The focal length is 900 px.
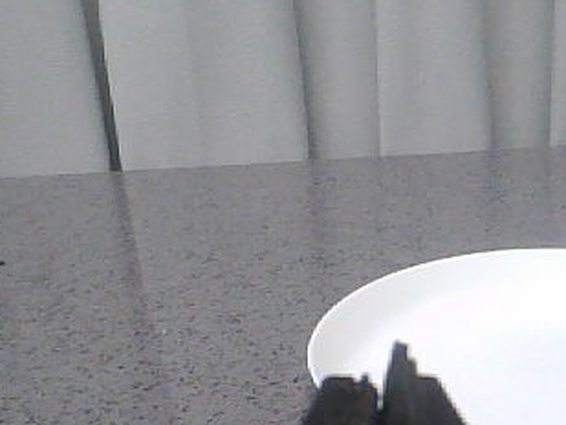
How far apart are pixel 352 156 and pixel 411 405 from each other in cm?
62.6

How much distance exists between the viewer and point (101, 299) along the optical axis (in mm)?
474

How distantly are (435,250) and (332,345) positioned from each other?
0.161m

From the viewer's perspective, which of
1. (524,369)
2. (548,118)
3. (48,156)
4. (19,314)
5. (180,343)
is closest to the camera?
(524,369)

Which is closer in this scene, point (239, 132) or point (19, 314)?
point (19, 314)

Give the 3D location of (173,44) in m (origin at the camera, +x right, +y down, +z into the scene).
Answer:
(-0.082, -0.127, 0.702)

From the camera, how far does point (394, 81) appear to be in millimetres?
694

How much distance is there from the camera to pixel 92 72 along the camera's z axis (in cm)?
72.7

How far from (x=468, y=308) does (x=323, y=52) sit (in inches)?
13.84

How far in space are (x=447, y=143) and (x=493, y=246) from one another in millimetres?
225

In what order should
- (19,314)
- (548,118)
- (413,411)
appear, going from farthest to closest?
(548,118) > (19,314) > (413,411)

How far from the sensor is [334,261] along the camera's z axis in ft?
1.622

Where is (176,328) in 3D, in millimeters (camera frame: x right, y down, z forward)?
(-49, 54, 427)

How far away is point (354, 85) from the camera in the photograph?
2.325ft

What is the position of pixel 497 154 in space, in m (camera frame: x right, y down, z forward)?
(0.167, -0.045, 0.691)

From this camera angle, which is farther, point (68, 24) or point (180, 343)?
point (68, 24)

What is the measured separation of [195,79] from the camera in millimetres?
708

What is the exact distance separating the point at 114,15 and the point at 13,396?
0.391m

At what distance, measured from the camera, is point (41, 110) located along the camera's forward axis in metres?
0.730

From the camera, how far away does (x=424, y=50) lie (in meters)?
0.684

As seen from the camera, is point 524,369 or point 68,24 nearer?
point 524,369

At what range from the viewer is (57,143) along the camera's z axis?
73.8cm

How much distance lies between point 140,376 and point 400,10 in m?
0.396
